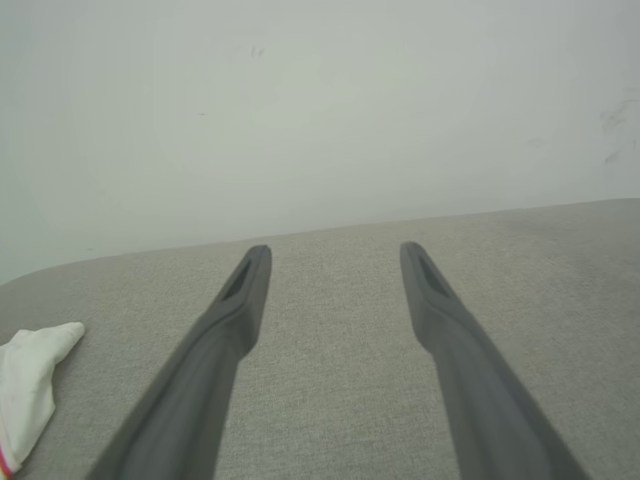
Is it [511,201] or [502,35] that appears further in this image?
[511,201]

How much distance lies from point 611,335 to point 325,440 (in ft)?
0.816

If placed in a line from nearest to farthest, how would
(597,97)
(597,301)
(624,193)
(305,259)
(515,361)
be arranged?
(515,361)
(597,301)
(305,259)
(597,97)
(624,193)

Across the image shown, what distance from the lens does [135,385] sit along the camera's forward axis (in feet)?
0.865

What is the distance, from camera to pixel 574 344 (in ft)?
0.807

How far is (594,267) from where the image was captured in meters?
0.330

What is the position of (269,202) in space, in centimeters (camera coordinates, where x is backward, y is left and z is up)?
(-64.8, 9.9, 7.4)

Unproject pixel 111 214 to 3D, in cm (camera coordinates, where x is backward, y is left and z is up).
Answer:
(-63.4, 38.8, 4.8)

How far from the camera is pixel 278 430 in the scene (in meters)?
0.219

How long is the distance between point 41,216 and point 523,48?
3.105 feet

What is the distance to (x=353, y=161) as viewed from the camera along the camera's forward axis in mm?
624

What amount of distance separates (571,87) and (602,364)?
0.618 metres

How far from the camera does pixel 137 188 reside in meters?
0.616

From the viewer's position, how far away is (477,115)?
0.604m

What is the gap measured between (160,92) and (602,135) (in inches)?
35.01

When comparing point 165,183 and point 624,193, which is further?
point 624,193

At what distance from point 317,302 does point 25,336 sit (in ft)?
0.874

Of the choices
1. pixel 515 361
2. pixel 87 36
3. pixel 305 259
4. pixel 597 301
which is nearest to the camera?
pixel 515 361

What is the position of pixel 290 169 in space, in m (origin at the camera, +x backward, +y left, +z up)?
(-0.622, 0.056, 0.135)

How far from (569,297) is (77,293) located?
53.5 cm

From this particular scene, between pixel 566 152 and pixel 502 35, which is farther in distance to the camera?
pixel 566 152

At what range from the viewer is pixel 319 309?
1.037 ft

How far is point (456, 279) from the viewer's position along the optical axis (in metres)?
0.334
